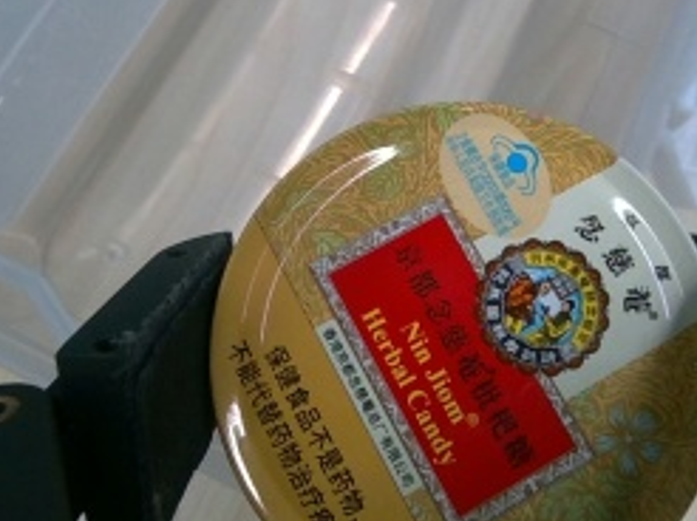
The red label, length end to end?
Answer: 34 mm.
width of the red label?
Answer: 14 mm.
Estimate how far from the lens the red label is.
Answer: 77 mm.
